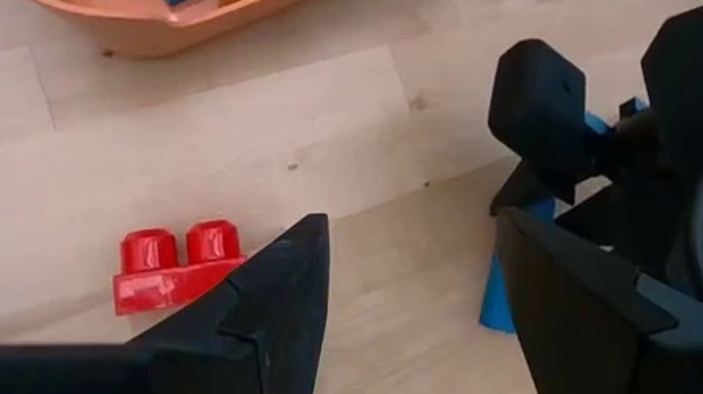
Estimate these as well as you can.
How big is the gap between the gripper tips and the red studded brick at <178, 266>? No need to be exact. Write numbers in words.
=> seven inches
